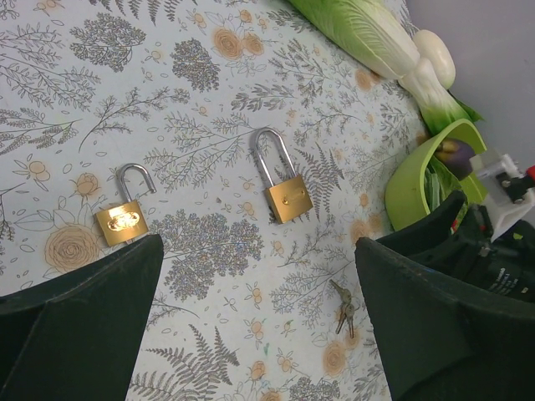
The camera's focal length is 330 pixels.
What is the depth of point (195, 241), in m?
0.331
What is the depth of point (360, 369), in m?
0.434
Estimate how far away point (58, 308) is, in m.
0.074
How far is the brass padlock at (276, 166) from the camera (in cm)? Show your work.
Actual size ≈ 11.4 cm
Edges: (262, 130), (295, 216)
Size in pixels = sqrt((295 - 262)^2 + (216 - 130)^2) = 92 px
Distance = focal length * actual size / size in pixels = 330 * 11.4 / 92 = 40.9 cm
